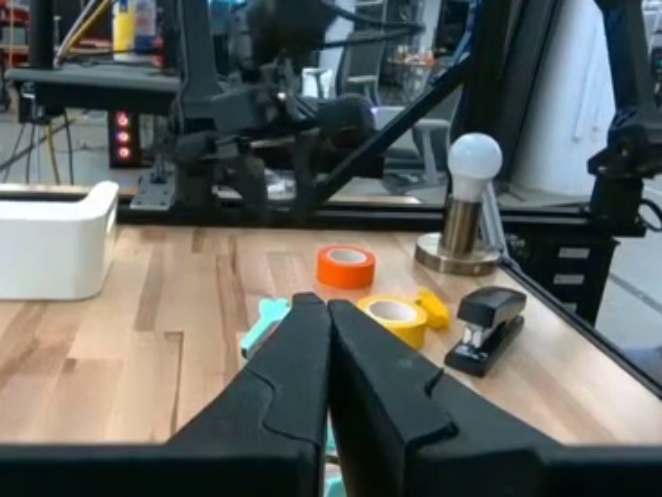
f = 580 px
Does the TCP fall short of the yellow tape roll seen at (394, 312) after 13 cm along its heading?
yes

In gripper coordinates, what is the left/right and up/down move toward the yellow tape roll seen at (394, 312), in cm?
7.8 cm to the right, 15.2 cm down

